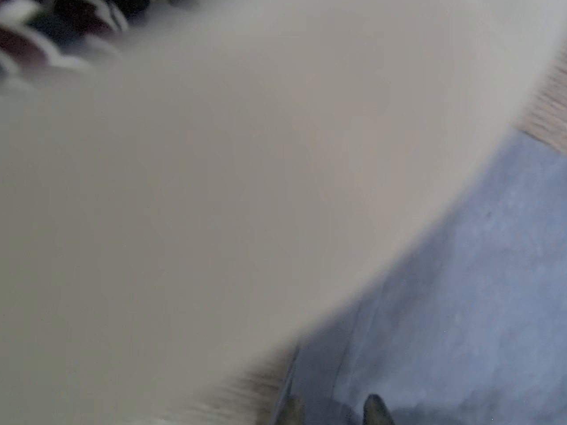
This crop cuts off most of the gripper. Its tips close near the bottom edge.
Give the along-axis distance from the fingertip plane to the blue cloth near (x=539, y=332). About 0.039 metres.
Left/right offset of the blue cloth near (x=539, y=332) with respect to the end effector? Right 0.095 metres.
